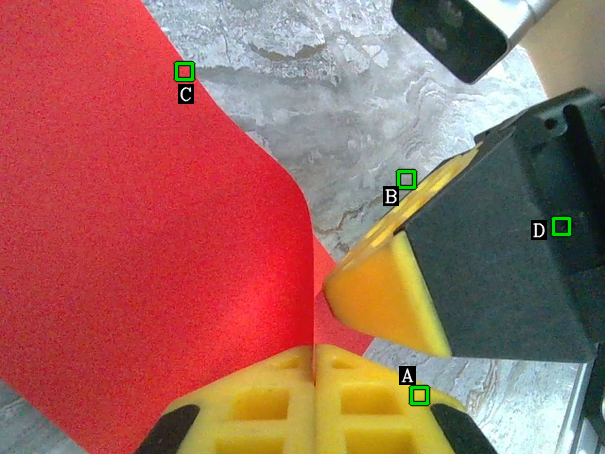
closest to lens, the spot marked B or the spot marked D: spot marked D
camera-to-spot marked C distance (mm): 127
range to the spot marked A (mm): 66
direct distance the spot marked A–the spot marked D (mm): 61
